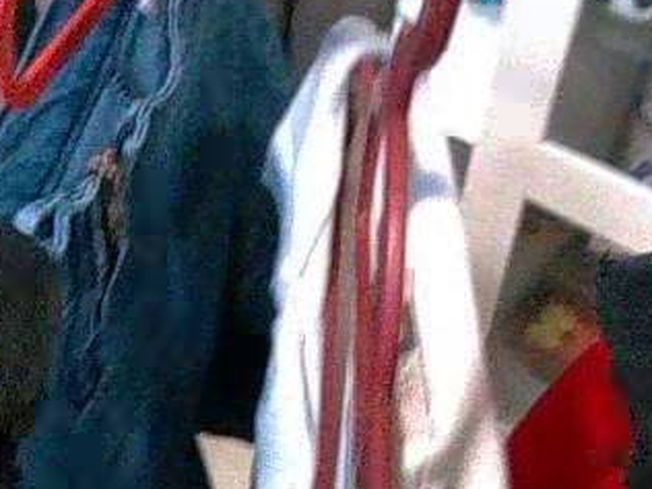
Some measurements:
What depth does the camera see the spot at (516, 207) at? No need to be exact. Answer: 0.75 meters.
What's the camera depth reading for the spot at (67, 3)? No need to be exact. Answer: 0.24 meters.
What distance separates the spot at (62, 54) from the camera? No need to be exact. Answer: 0.22 meters.
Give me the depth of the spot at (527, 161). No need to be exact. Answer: 0.72 meters.
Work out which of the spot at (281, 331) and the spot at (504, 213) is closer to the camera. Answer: The spot at (281, 331).
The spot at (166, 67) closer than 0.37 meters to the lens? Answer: Yes.
